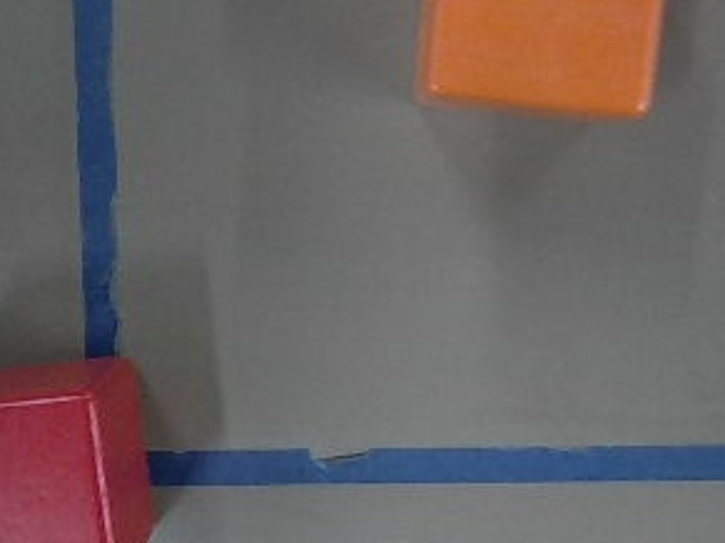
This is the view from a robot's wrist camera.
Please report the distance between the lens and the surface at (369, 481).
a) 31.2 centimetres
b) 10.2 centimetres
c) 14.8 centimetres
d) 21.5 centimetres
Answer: a
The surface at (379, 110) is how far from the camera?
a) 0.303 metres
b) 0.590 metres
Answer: a
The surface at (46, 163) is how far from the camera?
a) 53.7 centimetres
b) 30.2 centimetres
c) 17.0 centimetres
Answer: b
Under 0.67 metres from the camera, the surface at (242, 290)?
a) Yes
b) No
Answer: a
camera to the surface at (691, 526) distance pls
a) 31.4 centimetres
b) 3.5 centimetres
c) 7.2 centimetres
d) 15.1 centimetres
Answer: a
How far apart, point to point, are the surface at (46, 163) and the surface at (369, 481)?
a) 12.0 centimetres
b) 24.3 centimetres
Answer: a
